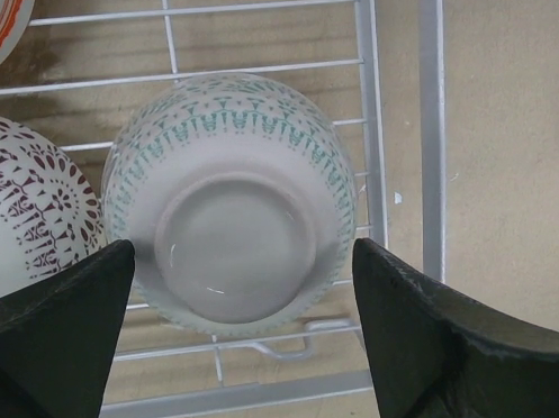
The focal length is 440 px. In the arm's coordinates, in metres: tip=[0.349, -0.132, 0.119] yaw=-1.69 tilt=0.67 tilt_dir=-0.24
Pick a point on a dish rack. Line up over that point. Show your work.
Dish rack: pixel (246, 396)
Going straight down, the gripper lands at: (242, 249)
Error right in the picture ~ 0.004 m
Error up in the picture ~ -0.097 m
Picture right, in the arm's axes = (cos(yaw), sin(yaw)) = (cos(-1.69), sin(-1.69)) = (-0.119, -0.993)
Picture up, in the arm's axes = (-sin(yaw), cos(yaw)) = (0.993, -0.119)
Move = error right * picture right + error up * picture up = 0.004 * (-0.119, -0.993) + (-0.097) * (0.993, -0.119) = (-0.097, 0.008) m
Target = tip + move = (0.349, -0.132) + (-0.097, 0.008) = (0.252, -0.124) m
Length of the move = sqrt((-0.097)**2 + 0.008**2) = 0.097 m
Lined up before the move (within 0.02 m)? 0.097 >= 0.02, so no
